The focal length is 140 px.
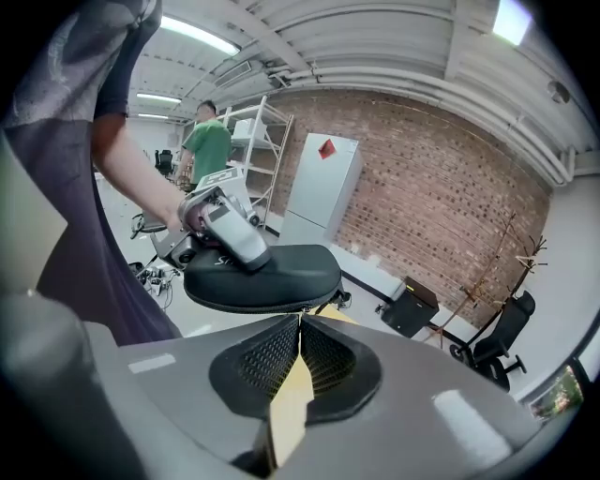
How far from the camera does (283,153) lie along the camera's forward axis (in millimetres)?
2140

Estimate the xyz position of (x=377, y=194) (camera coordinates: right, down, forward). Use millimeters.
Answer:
(934, -592, 1548)

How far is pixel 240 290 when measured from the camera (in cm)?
10.7

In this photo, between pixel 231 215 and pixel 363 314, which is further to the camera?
pixel 363 314

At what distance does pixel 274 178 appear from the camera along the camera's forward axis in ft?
7.460

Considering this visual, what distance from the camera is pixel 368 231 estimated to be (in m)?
1.698

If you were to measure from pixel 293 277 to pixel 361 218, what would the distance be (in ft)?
5.988

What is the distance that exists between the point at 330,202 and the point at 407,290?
3.780ft

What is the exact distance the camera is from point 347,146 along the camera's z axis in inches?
42.55

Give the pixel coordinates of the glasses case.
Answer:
(262, 277)

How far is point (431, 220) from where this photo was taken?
1.253 meters

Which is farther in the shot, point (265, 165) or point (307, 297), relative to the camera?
point (265, 165)

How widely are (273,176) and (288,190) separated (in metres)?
0.375

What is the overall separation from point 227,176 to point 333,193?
3.994ft

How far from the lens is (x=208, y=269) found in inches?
4.31

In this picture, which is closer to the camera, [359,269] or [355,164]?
[355,164]

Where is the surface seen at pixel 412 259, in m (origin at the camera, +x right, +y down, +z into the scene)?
(1.350, 0.190, 1.453)

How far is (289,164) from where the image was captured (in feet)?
7.026
